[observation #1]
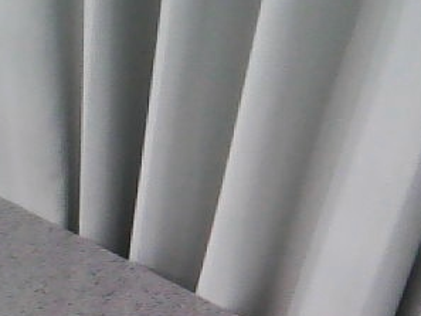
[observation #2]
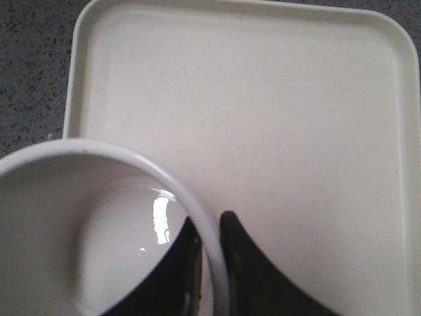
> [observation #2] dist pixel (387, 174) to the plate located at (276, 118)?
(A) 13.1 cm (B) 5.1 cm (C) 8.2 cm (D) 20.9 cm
(C)
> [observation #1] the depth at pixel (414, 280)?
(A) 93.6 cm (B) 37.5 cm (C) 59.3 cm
(C)
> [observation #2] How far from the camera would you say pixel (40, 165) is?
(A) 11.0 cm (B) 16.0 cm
(A)
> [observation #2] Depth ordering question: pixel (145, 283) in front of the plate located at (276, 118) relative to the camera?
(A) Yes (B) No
(A)
